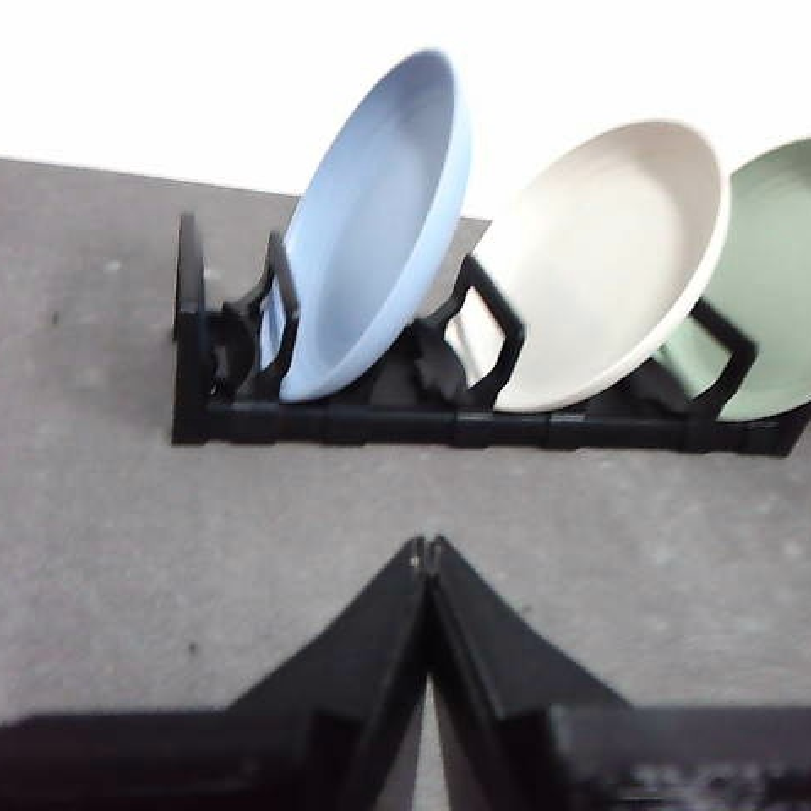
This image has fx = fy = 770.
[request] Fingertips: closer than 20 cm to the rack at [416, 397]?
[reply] no
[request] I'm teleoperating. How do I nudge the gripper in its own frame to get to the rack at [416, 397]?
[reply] left: 0.6 cm, down: 8.8 cm, forward: 32.8 cm
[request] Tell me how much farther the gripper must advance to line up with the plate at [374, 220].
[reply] 34.0 cm
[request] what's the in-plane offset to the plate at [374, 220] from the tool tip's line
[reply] left: 3.0 cm, up: 1.7 cm
